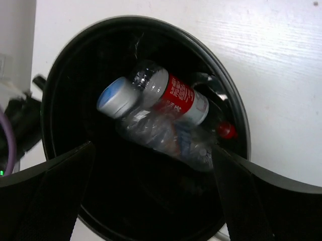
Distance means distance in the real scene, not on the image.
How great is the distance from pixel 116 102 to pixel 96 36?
0.257 feet

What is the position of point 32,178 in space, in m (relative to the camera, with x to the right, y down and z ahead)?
(-0.052, 0.022, 0.078)

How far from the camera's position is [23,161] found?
750mm

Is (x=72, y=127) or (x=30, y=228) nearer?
(x=30, y=228)

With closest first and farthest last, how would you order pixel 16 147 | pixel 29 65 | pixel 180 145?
pixel 180 145 → pixel 16 147 → pixel 29 65

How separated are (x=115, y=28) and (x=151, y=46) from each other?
0.197 feet

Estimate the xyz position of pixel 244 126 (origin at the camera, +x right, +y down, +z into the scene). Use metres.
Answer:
(0.064, 0.002, 0.150)

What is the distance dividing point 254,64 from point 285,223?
36.1cm

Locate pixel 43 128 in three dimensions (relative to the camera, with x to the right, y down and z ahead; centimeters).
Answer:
(-14.7, 0.7, 24.4)

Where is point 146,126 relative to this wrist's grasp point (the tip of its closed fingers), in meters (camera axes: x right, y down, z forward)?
(-0.013, -0.012, 0.111)

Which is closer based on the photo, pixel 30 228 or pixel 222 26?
pixel 30 228

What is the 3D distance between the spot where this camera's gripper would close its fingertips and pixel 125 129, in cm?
12.4

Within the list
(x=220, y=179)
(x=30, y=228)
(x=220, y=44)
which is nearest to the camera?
(x=30, y=228)

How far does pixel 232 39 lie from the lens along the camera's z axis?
1.237 ft

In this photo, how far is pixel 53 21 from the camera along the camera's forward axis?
1.883 feet

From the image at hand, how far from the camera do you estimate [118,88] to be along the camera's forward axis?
0.796 feet

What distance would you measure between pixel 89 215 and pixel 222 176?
0.627 ft

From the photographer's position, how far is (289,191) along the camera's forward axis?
0.202 feet

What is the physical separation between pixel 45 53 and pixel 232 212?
27.42 inches

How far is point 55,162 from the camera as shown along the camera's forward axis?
10.1 cm

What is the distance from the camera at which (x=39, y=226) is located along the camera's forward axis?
0.082 m

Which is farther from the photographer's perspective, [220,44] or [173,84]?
[220,44]

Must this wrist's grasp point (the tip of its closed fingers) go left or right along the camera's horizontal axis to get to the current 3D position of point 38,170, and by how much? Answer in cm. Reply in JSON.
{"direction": "left", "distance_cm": 5.0}

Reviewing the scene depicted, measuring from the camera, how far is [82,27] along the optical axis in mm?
530

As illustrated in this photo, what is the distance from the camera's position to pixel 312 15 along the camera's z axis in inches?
12.58

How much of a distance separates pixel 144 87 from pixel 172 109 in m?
0.048

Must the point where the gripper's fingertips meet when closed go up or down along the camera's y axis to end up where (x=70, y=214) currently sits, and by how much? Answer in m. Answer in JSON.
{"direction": "down", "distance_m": 0.035}
